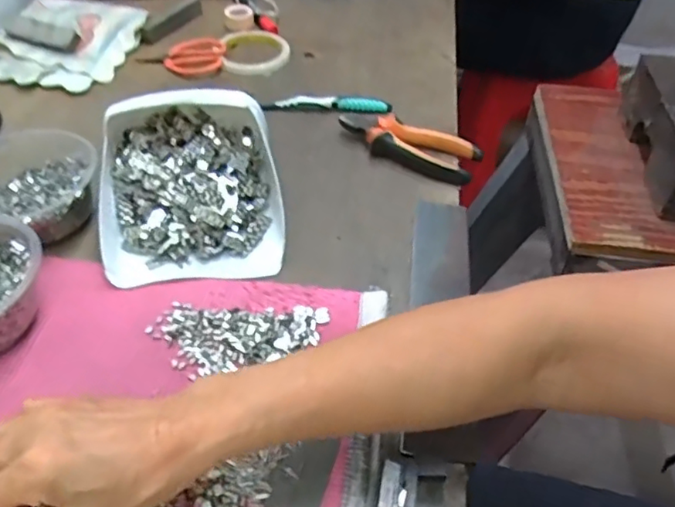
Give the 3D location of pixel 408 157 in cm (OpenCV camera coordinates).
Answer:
(7.3, -9.8, 60.1)

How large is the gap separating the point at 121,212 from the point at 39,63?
327 mm

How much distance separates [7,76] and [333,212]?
1.454 feet

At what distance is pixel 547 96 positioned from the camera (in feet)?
2.575

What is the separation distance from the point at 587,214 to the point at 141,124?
1.499 ft

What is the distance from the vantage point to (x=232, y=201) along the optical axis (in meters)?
0.512

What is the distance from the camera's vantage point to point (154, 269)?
1.615 feet

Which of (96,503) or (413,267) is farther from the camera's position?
(413,267)

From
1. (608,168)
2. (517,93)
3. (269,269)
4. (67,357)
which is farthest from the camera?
(517,93)

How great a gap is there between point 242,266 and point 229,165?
0.101 metres

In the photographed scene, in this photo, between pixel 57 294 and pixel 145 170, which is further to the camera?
pixel 145 170

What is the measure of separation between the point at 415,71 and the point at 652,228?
0.337m

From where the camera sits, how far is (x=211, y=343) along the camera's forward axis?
17.31 inches

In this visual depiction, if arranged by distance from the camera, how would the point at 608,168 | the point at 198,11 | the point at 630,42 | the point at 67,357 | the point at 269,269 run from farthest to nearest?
the point at 630,42, the point at 198,11, the point at 608,168, the point at 269,269, the point at 67,357

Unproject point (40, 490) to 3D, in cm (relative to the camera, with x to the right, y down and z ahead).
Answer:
(-14.6, 11.6, 29.2)

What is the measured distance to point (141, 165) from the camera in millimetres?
521

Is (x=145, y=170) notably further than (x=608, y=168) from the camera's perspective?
No

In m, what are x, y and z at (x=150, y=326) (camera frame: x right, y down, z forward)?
(-0.143, 0.055, 0.450)

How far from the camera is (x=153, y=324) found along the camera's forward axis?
17.77 inches

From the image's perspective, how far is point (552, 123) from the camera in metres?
0.741

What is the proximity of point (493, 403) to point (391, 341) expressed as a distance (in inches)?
2.80

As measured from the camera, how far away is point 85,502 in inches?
11.88

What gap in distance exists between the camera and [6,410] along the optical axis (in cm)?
40.7
